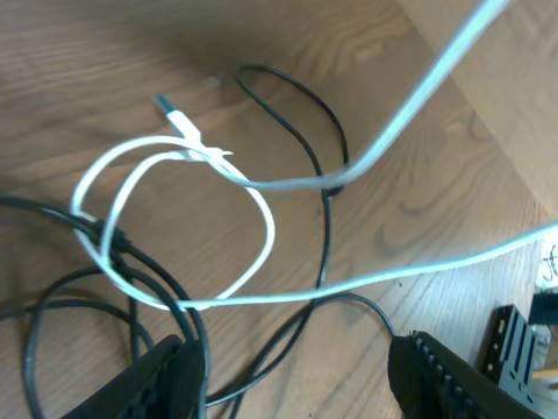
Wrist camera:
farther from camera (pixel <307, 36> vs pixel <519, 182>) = pixel <519, 182>
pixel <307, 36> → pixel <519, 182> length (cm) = 51.7
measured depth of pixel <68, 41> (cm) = 30.0
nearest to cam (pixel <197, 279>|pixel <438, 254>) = pixel <197, 279>
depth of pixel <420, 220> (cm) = 47.5
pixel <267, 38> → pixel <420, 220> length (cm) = 29.0
